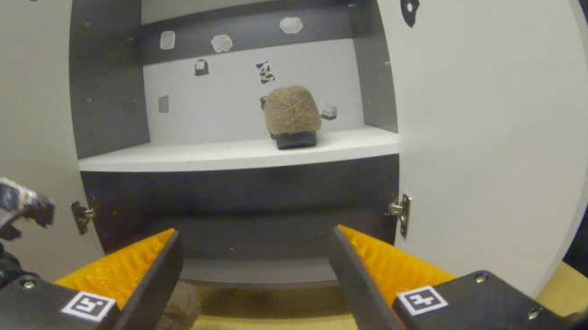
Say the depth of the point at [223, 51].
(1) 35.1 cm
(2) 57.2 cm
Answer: (2) 57.2 cm
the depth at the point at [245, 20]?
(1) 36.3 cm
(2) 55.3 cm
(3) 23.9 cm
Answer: (2) 55.3 cm
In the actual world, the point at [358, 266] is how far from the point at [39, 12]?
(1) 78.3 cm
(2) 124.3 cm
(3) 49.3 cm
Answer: (3) 49.3 cm
